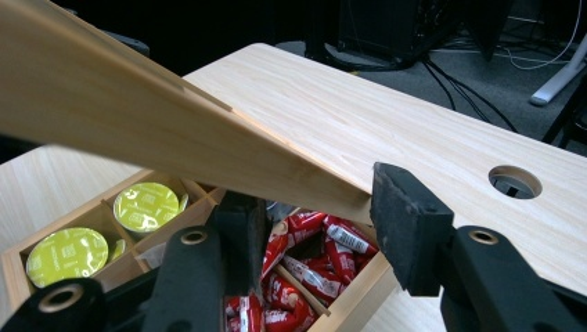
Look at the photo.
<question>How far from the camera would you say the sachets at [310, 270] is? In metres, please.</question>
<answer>0.22 metres</answer>
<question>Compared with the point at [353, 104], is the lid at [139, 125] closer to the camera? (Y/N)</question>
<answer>Y</answer>
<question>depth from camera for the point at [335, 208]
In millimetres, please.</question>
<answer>101 millimetres</answer>
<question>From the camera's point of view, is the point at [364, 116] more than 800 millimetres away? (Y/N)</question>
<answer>N</answer>
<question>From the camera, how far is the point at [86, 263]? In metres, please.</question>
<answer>0.24 metres</answer>
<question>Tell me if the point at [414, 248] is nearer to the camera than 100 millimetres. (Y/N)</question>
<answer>Y</answer>
